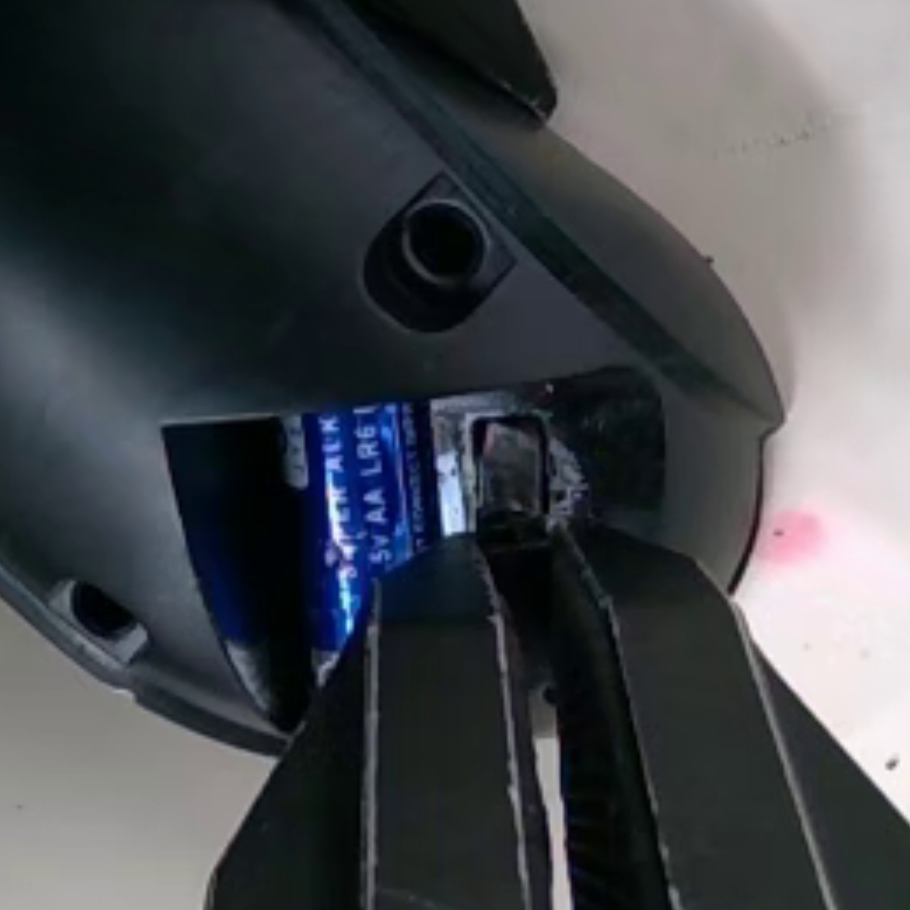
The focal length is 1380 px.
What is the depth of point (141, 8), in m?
0.10
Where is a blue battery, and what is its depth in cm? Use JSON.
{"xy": [355, 460], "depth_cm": 11.1}
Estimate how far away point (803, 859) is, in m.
0.06
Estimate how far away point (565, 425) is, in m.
0.11
